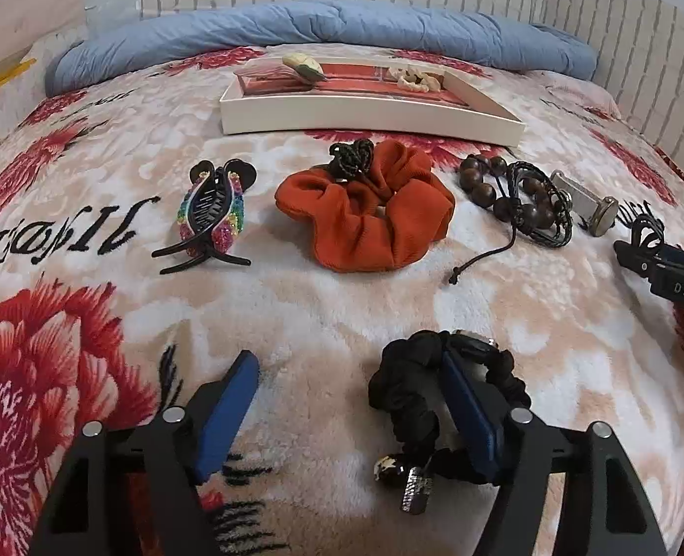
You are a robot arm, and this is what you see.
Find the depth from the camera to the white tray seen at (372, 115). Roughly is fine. approximately 258 mm
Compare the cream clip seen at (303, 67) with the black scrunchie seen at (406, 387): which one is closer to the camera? the black scrunchie
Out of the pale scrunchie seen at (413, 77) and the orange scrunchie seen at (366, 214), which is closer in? the orange scrunchie
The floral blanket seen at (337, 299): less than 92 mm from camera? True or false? false
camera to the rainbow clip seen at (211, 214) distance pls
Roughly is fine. approximately 153 mm
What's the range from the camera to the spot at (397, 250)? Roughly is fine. approximately 145 mm
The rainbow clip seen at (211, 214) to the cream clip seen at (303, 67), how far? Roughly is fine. approximately 298 mm
